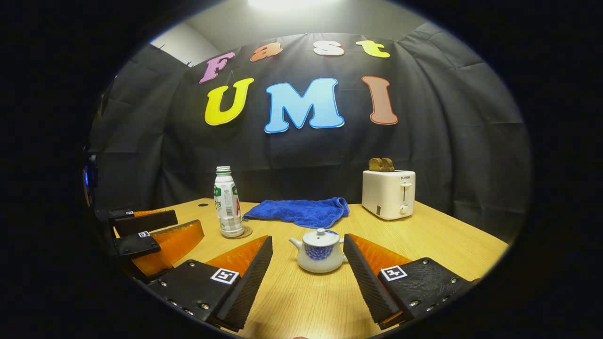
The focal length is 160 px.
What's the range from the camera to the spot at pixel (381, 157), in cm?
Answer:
about 60.1 cm
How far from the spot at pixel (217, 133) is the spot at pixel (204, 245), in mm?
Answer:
about 608 mm
